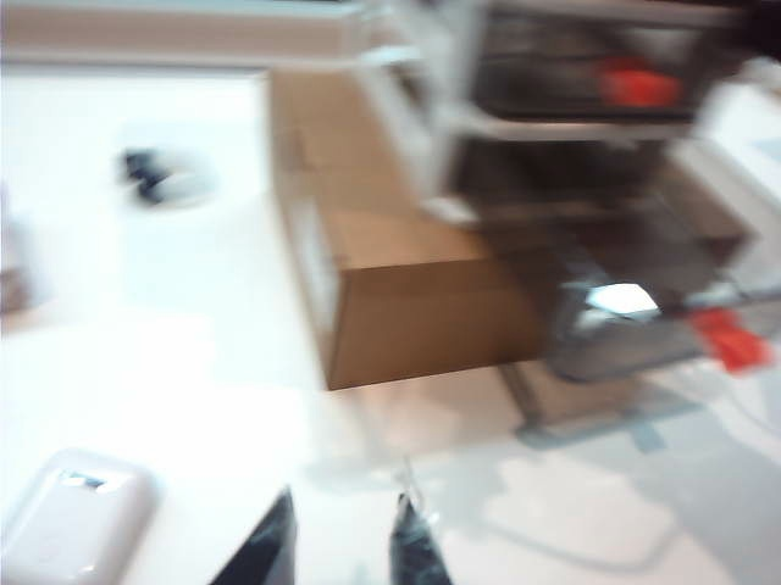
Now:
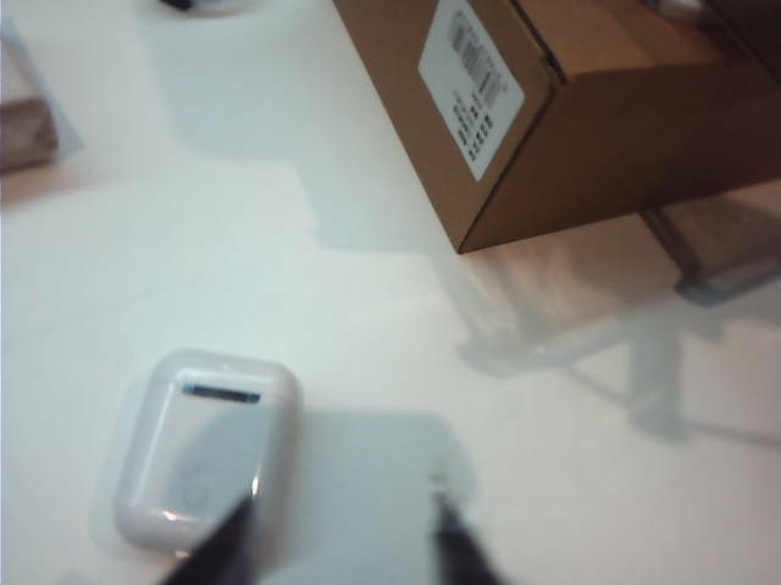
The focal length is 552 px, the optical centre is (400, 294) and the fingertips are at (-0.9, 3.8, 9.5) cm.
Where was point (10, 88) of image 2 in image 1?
[8, 260]
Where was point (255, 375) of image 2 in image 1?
[118, 471]
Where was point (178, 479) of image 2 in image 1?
[38, 540]
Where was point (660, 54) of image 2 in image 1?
[438, 253]
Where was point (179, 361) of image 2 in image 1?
[66, 456]
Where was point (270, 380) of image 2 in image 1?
[130, 476]
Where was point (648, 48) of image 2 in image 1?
[428, 249]
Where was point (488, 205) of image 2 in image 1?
[337, 353]
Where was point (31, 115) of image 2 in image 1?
[14, 277]
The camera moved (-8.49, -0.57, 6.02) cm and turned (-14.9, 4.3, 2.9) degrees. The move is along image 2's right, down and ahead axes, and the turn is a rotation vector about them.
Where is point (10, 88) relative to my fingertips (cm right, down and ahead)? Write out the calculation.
Match in image 1: (8, 260)
Lens distortion: small
With the camera's turn undone = (8, 260) rotated by (14.9, -4.3, -2.9) degrees = (-85, 127)
Parallax in x = -85 - 10 = -95 px
Pixels from centre = -85 - 400 = -485 px
Depth = (focal length × move right - pixels from centre × move ahead) / parallax = (552 × (-8.49) - (-485) × 6.02) / (-95) = (-4686.48 - (-2919.7)) / (-95) = -1766.78 / (-95) = 18.6 cm
Right of the camera = (x - centre x) × depth / focal length = (10 - 400) × 18.6 / 552 = -13.1 cm
Down from the camera = (y - centre y) × depth / focal length = (88 - 294) × 18.6 / 552 = -6.9 cm
Offset = (right, down, depth) - fingertips = (-13.1, -6.9, 18.6) - (-0.9, 3.8, 9.5) = (-12.2, -10.7, 9.1) cm
Between the fingers? no
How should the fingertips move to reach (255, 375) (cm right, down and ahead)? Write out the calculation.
Match in image 1: (118, 471)
Lens distortion: small
With the camera's turn undone = (118, 471) rotated by (14.9, -4.3, -2.9) degrees = (86, 340)
Parallax in x = 86 - 255 = -169 px
Pixels from centre = 86 - 400 = -314 px
Depth = (focal length × move right - pixels from centre × move ahead) / parallax = (552 × (-8.49) - (-314) × 6.02) / (-169) = (-4686.48 - (-1890.28)) / (-169) = -2796.2 / (-169) = 16.5 cm
Right of the camera = (x - centre x) × depth / focal length = (255 - 400) × 16.5 / 552 = -4.3 cm
Down from the camera = (y - centre y) × depth / focal length = (375 - 294) × 16.5 / 552 = 2.4 cm
Offset = (right, down, depth) - fingertips = (-4.3, 2.4, 16.5) - (-0.9, 3.8, 9.5) = (-3.4, -1.4, 7.0) cm
Between the fingers? no
